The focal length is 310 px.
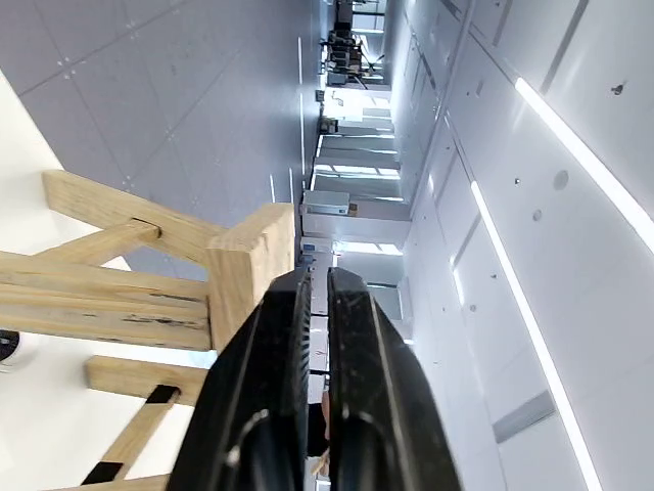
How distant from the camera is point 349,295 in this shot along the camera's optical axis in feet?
0.23

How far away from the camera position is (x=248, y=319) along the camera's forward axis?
2.71 inches

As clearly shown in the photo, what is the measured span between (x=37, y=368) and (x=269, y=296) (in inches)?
13.58

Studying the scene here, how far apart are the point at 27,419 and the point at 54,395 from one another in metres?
0.03

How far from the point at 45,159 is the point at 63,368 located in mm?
206

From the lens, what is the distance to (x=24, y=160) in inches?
10.35

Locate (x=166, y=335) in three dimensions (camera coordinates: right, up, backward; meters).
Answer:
(-0.077, -0.035, -0.148)

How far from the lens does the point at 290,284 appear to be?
7.7 cm

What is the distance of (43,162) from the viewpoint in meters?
0.28

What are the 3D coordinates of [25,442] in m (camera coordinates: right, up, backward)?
(-0.273, -0.164, -0.273)

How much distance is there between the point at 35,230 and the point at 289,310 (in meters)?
0.33

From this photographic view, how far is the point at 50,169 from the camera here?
288mm

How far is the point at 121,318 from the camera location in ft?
0.48

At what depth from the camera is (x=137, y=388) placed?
33.4 cm

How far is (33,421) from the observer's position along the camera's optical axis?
0.28 meters

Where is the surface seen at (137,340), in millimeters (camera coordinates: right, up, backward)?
(-91, -38, -149)

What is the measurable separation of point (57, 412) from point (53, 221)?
0.626 feet
